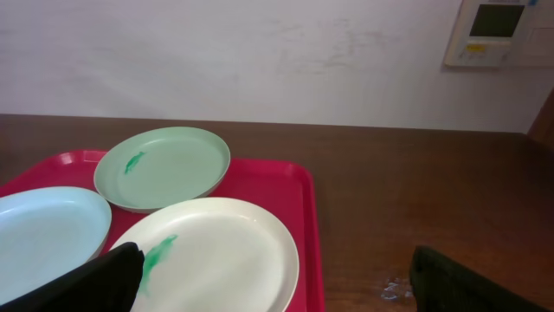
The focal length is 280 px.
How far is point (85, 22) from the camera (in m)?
0.54
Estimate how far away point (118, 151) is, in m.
0.44
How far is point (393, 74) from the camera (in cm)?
60.3
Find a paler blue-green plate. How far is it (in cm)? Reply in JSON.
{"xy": [43, 230], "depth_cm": 32.7}
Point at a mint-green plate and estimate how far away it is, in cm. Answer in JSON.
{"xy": [164, 165], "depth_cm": 45.0}
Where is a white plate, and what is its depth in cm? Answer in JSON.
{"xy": [226, 251], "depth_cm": 31.1}
